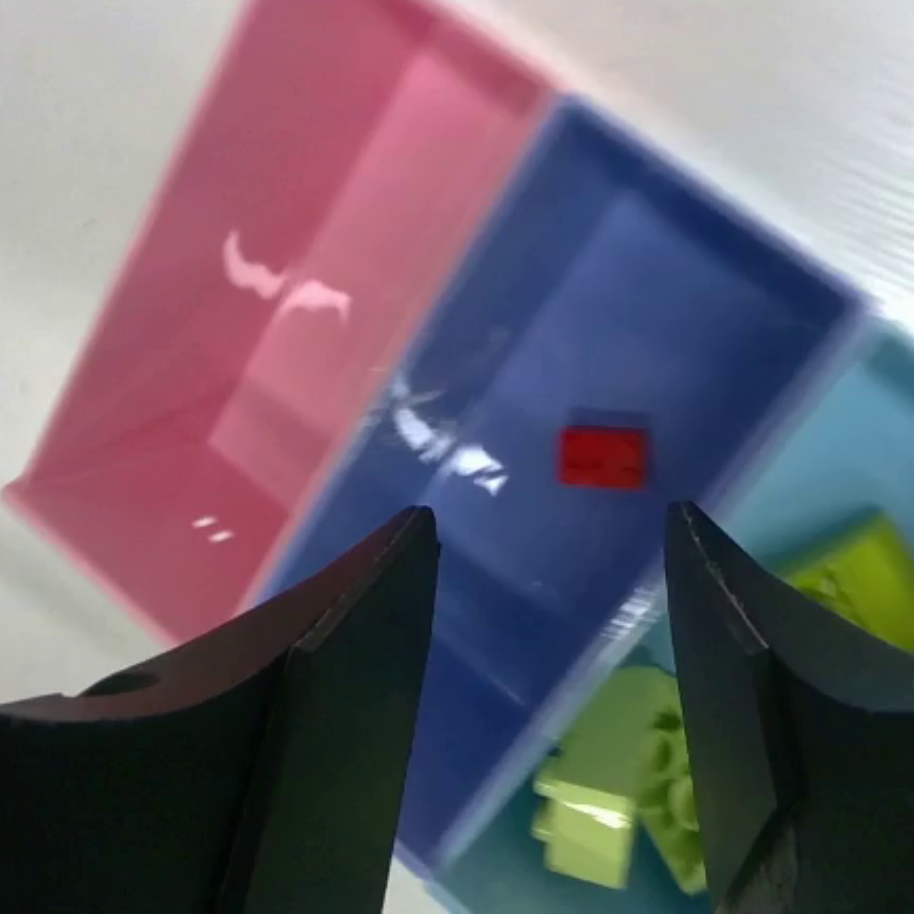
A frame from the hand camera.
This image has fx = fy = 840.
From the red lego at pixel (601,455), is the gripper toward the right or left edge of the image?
Left
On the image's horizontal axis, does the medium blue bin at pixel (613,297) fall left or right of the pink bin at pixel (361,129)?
Right
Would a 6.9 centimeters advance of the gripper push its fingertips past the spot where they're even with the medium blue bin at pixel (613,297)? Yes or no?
No
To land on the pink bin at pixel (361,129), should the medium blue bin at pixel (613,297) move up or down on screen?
Up
